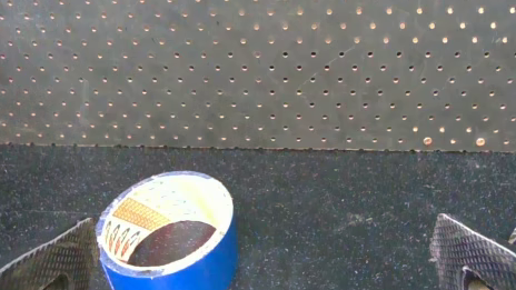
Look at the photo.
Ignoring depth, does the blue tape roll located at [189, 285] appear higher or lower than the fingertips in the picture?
Lower.
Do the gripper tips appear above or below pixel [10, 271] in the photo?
Above.
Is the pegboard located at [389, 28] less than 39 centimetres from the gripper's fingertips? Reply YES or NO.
YES.
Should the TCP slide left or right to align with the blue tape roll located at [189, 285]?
Left.
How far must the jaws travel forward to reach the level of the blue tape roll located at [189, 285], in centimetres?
Approximately 7.1 centimetres.
